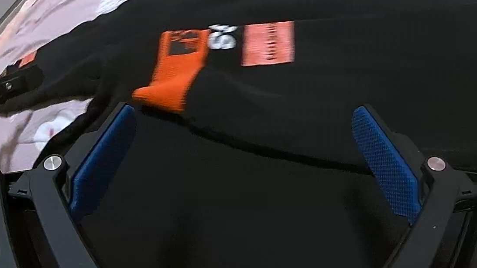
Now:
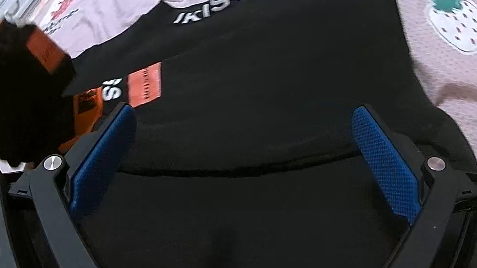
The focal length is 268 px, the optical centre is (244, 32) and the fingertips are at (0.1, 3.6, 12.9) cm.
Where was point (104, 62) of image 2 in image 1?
[207, 2]
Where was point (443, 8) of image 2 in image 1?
out of view
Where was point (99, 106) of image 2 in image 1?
[200, 53]
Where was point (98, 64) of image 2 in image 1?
[198, 3]
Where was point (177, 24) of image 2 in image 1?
out of view
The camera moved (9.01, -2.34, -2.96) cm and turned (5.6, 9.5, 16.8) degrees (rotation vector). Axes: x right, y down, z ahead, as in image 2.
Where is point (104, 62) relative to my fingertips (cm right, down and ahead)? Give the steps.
In image 1: (207, 2)
Lens distortion: too large to triangulate
Estimated depth ≈ 31.0 cm
Right of the camera ≈ -18.1 cm
Down from the camera ≈ 3.8 cm
Offset = (right, down, depth) - fingertips = (-18.1, 3.8, 31.0) - (0.1, 3.6, 12.9) = (-18.2, 0.2, 18.1) cm
Between the fingers? no
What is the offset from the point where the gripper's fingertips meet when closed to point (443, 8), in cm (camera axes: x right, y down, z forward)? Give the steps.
In image 1: out of view, so can't triangulate
Estimated depth ≈ 19.3 cm
Right of the camera ≈ 18.0 cm
Down from the camera ≈ -2.1 cm
Offset = (right, down, depth) - fingertips = (18.0, -2.1, 19.3) - (0.1, 3.6, 12.9) = (17.9, -5.7, 6.4) cm
Between the fingers? no
